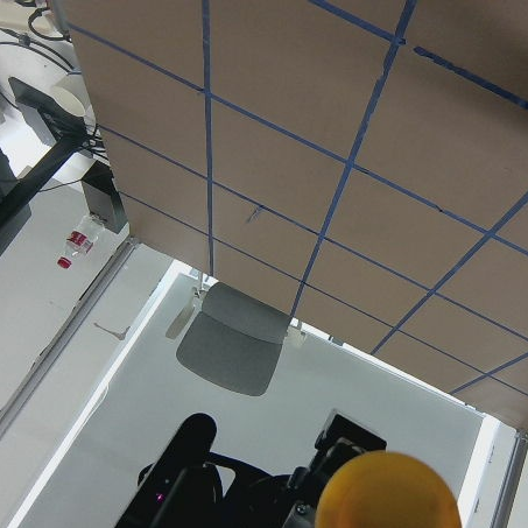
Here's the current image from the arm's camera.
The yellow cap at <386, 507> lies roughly 3.1cm from the fingertips.
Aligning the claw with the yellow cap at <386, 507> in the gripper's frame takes 0.5cm right and 2.2cm down.
